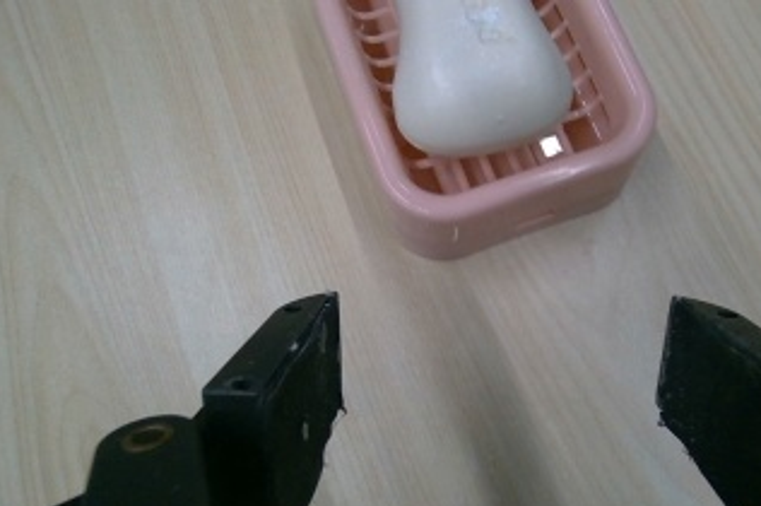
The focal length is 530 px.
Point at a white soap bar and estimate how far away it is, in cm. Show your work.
Location: (482, 78)
Edge pixels: (396, 78), (569, 78)
Apparent span = 569 - 396 = 173 px
Actual span ≈ 4.8 cm
Depth = focal length × actual span / apparent span = 530 × 4.8 / 173 = 14.7 cm
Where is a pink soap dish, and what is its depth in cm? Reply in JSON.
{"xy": [470, 201], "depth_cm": 14.4}
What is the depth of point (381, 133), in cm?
15.0
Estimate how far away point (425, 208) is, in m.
0.144
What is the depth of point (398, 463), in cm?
16.2
